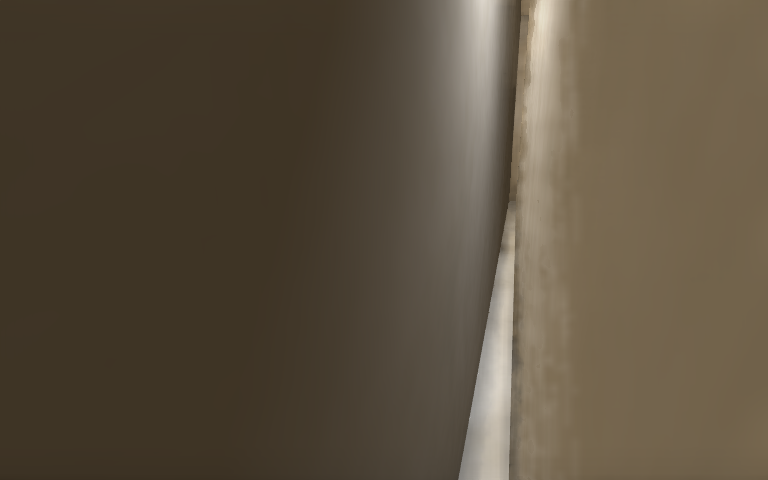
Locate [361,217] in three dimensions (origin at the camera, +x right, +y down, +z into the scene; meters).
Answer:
(-0.012, -0.012, 0.181)

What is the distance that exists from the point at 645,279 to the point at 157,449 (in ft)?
0.37

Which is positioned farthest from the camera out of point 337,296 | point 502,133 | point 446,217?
point 502,133

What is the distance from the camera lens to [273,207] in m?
0.11

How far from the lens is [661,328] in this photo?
6.4 centimetres

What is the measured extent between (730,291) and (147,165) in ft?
0.33

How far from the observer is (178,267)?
0.08 metres

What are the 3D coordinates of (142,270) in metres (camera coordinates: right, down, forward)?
(-0.051, 0.006, 0.075)

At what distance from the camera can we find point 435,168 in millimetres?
340

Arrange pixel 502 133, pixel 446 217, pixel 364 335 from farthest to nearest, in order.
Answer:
pixel 502 133 → pixel 446 217 → pixel 364 335

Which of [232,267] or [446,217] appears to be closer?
[232,267]

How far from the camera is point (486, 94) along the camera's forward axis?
2.582 feet

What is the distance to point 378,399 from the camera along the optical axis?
22.5 cm

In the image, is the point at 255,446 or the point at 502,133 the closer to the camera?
the point at 255,446

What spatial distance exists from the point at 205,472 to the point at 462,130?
47.3 centimetres

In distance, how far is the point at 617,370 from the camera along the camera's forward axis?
0.09 metres

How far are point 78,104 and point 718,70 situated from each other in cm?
10.3

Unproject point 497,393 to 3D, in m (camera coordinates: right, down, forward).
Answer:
(0.326, 0.442, 1.013)

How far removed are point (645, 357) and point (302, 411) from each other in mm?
118

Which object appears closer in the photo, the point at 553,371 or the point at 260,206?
the point at 260,206

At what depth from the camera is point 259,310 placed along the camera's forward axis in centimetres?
11.1

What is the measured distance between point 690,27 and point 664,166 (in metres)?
0.02

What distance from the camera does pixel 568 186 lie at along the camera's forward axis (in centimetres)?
18.9
